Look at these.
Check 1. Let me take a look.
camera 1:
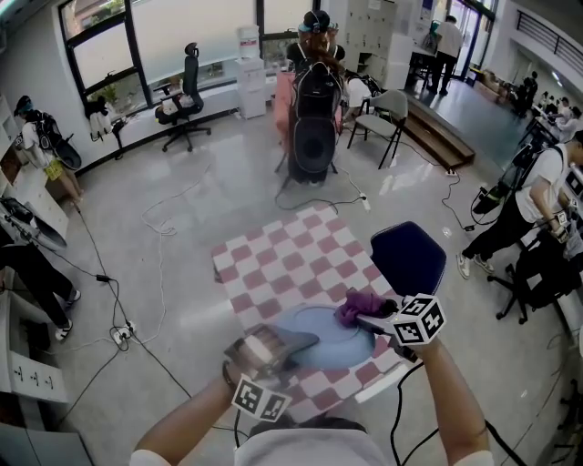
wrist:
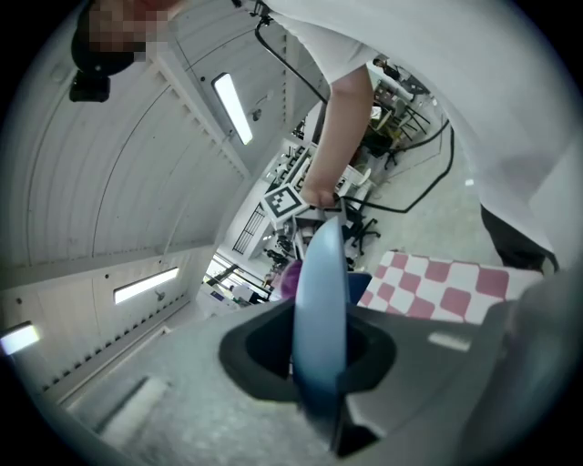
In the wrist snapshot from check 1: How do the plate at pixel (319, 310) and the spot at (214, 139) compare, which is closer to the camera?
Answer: the plate at pixel (319, 310)
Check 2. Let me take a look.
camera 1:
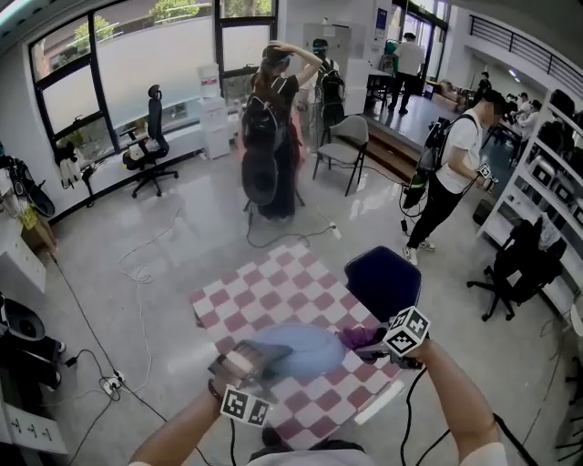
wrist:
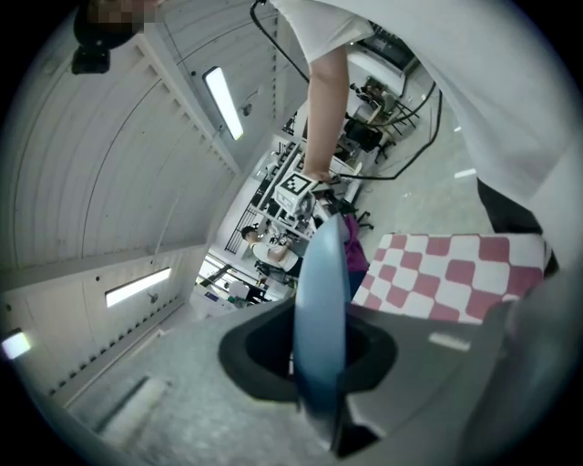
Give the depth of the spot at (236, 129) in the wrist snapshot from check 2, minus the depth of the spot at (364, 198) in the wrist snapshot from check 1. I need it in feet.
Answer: -4.8 feet
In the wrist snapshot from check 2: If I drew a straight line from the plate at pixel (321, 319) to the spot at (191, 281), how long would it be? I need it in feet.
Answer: 14.8 feet
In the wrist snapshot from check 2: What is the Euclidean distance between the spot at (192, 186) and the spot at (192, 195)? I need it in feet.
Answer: 0.6 feet
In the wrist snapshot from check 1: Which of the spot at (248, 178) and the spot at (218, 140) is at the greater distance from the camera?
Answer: the spot at (248, 178)
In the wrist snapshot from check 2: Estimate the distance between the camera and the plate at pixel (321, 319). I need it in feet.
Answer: 0.3 feet
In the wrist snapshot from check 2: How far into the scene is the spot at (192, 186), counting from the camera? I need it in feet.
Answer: 6.6 feet
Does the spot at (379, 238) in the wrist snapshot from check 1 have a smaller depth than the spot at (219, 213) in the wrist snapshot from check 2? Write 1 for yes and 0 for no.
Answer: 1
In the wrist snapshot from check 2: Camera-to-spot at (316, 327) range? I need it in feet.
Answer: 0.3 feet
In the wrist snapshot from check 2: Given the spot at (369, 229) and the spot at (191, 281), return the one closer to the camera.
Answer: the spot at (369, 229)
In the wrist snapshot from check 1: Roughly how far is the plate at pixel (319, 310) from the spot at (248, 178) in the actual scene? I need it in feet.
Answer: 12.1 feet
